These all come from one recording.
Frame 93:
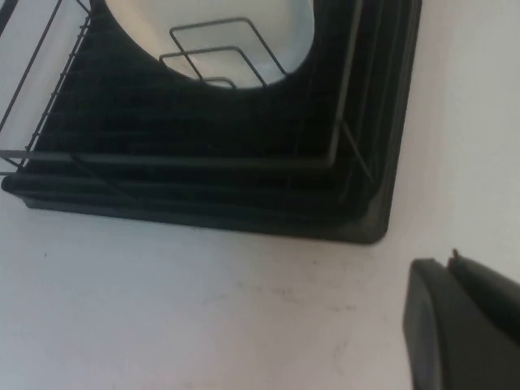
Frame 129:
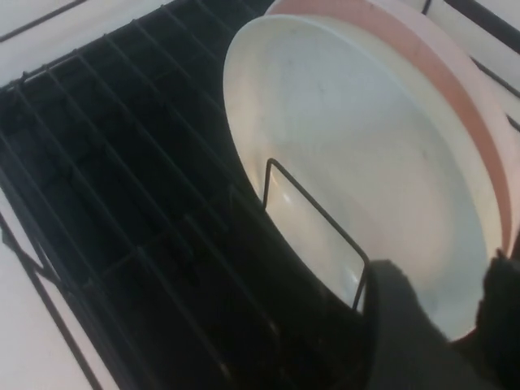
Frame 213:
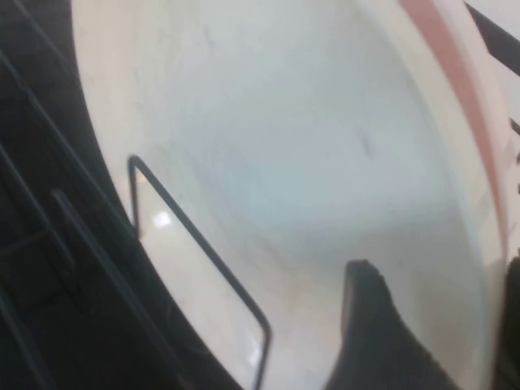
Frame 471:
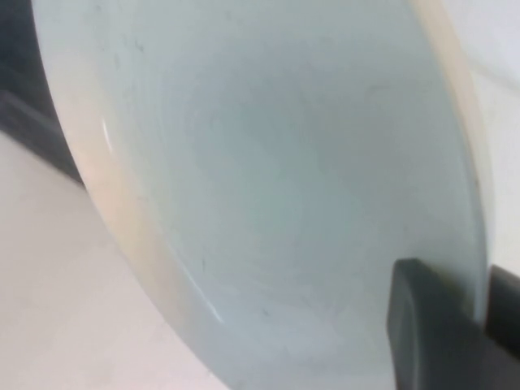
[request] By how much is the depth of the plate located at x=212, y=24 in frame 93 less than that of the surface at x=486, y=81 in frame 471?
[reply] 168 mm
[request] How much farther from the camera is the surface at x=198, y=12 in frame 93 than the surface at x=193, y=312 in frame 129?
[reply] 114 mm
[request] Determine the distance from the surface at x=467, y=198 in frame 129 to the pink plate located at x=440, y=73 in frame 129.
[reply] Around 51 mm
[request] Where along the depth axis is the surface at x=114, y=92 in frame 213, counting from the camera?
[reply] Around 201 mm
